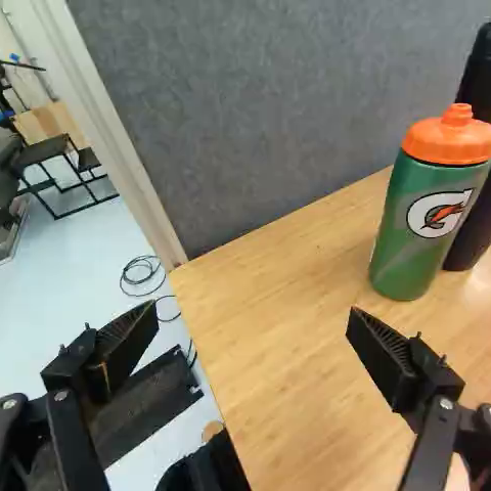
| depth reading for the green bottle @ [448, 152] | 20 cm |
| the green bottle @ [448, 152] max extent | 22 cm |
